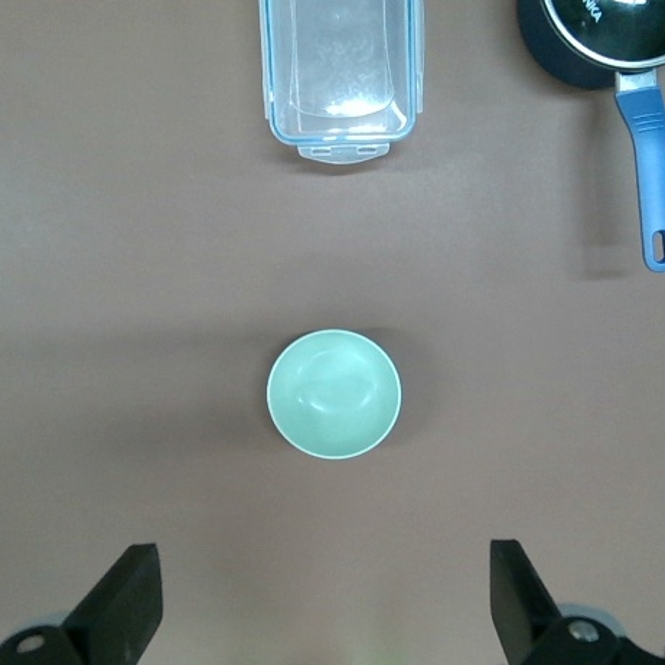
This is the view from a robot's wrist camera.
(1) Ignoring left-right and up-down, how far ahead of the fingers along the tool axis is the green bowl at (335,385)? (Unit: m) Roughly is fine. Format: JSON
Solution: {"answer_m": 0.44}
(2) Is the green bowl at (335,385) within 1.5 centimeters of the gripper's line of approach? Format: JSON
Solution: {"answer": false}
